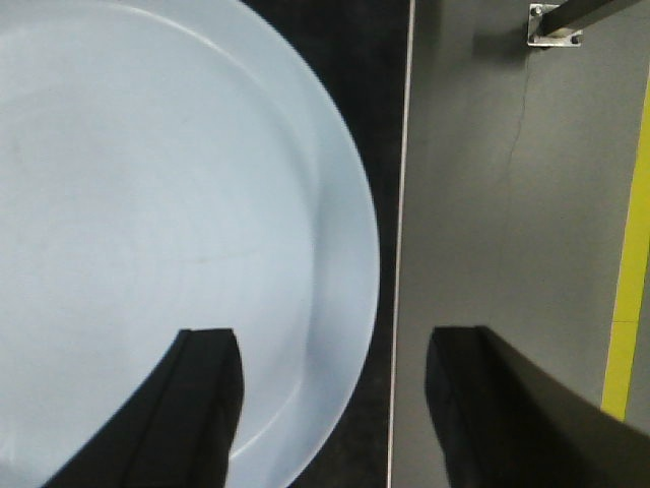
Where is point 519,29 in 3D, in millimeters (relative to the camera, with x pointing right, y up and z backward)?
(384, 389, -997)

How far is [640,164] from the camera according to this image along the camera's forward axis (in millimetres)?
1027

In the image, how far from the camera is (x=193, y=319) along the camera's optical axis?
0.177m

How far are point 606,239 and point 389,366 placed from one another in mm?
1032

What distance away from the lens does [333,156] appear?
0.165 metres

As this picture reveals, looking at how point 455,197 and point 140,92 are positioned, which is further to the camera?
point 455,197

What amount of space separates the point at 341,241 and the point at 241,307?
0.043 m

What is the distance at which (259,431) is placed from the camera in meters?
0.180

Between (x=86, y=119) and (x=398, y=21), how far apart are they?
11.0 cm

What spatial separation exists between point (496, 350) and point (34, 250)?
0.503 ft

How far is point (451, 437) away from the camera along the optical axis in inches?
3.71

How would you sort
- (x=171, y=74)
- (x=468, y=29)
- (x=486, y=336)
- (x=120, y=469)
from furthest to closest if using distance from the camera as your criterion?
(x=468, y=29) > (x=171, y=74) > (x=486, y=336) > (x=120, y=469)

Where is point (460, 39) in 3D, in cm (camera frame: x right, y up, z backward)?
(26.6, 36.8, -98.8)

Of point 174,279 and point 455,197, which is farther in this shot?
point 455,197

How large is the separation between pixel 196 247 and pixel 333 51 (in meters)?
0.082

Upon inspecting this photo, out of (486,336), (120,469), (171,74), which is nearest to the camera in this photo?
(120,469)

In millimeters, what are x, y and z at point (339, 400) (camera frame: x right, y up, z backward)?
(5, -59, -172)

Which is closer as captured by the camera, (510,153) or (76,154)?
(76,154)

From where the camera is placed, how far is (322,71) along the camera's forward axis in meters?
0.169

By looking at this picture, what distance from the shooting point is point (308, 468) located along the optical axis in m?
0.187

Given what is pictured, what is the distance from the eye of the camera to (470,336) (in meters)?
0.108

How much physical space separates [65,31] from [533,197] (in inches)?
39.31

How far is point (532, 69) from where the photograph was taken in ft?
3.300
